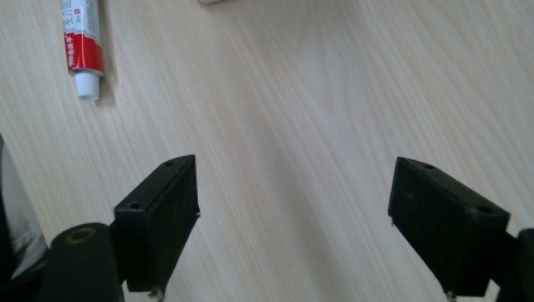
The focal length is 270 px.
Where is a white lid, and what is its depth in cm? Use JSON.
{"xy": [86, 79], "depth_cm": 19.1}
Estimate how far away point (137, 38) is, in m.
0.213
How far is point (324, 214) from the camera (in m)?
0.216
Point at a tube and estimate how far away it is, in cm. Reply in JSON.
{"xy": [77, 35], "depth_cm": 19.0}
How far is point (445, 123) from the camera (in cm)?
22.8
